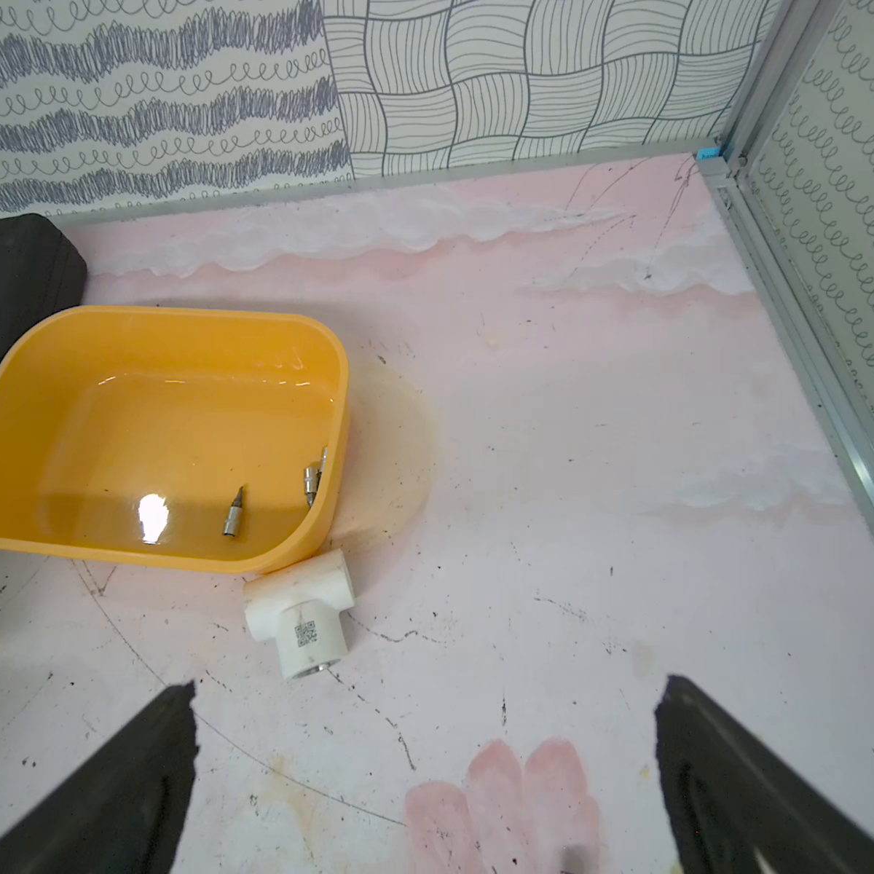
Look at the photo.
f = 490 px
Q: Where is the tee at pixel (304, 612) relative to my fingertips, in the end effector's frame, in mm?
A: left: 68 / down: 124 / forward: 141
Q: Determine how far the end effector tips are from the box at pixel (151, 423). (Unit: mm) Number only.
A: 356
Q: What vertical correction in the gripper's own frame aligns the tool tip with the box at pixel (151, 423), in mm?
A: down: 79
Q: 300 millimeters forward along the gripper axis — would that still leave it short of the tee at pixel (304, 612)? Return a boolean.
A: False
